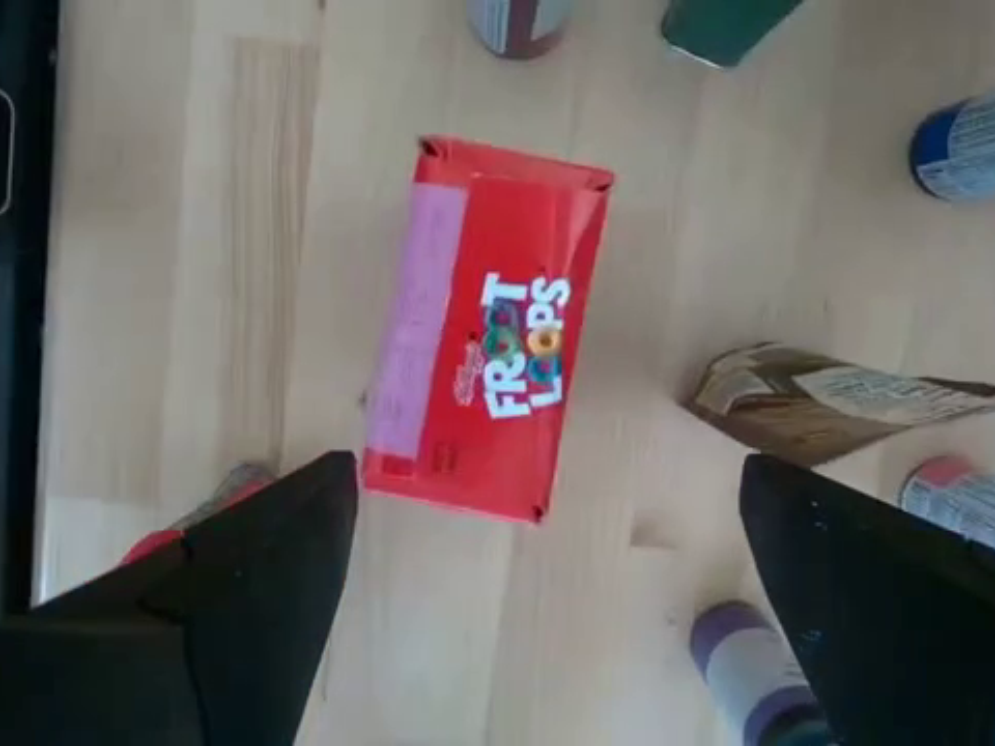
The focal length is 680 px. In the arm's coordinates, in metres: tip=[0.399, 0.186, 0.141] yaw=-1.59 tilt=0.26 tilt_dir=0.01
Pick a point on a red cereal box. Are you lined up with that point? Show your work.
Red cereal box: pixel (479, 351)
Going straight down, the gripper lands at: (546, 446)
Gap right in the picture ≈ -0.013 m
Gap up in the picture ≈ 0.020 m
Picture right, in the arm's axes = (cos(yaw), sin(yaw)) = (cos(-1.59), sin(-1.59)) = (-0.019, -1.000)
Picture up, in the arm's axes = (-sin(yaw), cos(yaw)) = (1.000, -0.019)
Move = gap right × picture right + gap up × picture up = -0.013 × (-0.019, -1.000) + 0.020 × (1.000, -0.019) = (0.020, 0.013) m
New position = tip + move = (0.399, 0.186) + (0.020, 0.013) = (0.419, 0.199) m
Length of the move = √(0.020² + 0.013²) = 0.024 m
Lined up (within 0.02 m)? 0.024 ≥ 0.02, so no
